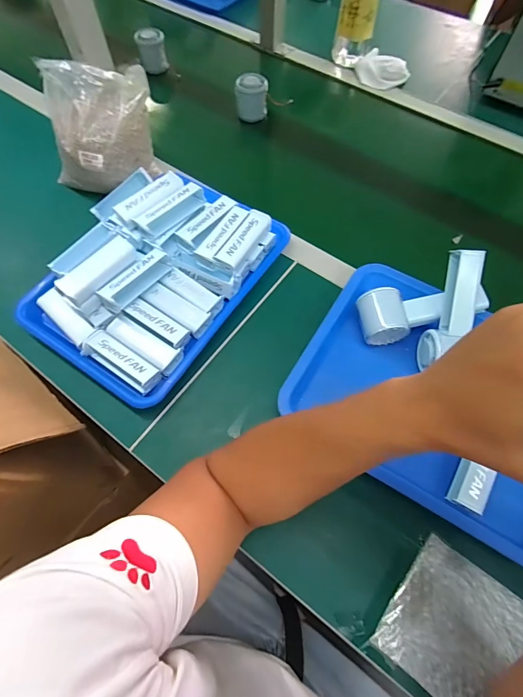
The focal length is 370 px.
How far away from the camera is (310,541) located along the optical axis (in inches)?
16.08

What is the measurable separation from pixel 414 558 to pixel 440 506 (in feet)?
0.200

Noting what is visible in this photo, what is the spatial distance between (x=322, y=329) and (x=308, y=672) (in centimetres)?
42.8

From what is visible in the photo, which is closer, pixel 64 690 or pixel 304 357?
pixel 64 690

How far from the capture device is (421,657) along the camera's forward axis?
1.140 feet

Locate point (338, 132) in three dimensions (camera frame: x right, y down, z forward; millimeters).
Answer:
(193, -542, 920)

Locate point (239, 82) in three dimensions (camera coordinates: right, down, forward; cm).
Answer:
(-3.9, -48.4, 66.5)

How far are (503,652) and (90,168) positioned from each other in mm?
762

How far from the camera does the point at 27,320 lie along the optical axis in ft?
1.613

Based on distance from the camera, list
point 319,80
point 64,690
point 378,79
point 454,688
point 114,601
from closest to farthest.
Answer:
point 64,690 → point 114,601 → point 454,688 → point 378,79 → point 319,80

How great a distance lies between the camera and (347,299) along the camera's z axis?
48.7cm

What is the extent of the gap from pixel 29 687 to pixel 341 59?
1.032m

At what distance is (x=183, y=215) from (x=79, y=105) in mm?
213

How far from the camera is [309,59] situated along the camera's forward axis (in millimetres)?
824

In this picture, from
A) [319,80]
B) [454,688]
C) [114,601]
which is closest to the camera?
[114,601]

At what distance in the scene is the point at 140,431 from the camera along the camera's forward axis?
1.461ft

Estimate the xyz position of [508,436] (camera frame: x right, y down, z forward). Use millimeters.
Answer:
(119, 43, 177)

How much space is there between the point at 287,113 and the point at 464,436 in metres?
1.000

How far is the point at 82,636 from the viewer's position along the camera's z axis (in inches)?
6.84

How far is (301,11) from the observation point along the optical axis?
95.8 centimetres

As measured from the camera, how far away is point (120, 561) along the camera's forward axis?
8.60 inches

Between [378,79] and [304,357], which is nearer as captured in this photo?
[304,357]

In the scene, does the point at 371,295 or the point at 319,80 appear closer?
the point at 371,295
